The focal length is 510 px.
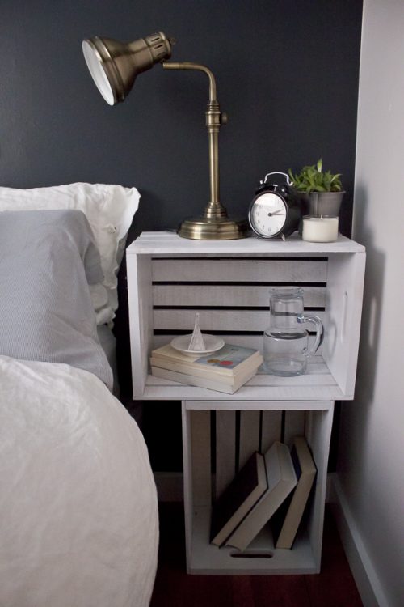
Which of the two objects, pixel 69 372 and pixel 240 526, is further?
pixel 240 526

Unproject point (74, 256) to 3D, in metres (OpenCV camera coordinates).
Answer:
(-0.31, -0.11, 1.23)

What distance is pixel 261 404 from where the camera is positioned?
132 centimetres

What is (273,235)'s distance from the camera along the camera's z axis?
4.37ft

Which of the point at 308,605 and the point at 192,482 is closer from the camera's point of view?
the point at 308,605

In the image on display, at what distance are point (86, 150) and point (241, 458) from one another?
110 cm

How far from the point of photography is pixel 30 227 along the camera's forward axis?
123 cm

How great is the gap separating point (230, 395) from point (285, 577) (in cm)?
59

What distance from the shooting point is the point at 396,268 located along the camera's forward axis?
120cm

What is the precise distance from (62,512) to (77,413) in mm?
196

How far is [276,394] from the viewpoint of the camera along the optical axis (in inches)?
52.0

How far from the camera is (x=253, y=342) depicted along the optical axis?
1610 mm

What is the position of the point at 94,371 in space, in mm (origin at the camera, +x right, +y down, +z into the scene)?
(-227, 145, 1077)

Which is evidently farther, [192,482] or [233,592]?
[192,482]

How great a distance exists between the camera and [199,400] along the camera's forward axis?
4.36 ft

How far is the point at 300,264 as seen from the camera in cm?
155

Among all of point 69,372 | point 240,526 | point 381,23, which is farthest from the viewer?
point 240,526

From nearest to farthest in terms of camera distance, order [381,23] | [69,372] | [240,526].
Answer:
[69,372]
[381,23]
[240,526]

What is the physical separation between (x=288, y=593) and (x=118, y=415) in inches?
32.9

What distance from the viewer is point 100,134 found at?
1531mm

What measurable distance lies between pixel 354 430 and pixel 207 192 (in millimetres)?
858

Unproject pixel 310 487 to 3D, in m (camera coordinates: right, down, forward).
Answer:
(0.31, 0.53, 1.46)

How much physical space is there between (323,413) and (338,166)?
73 cm
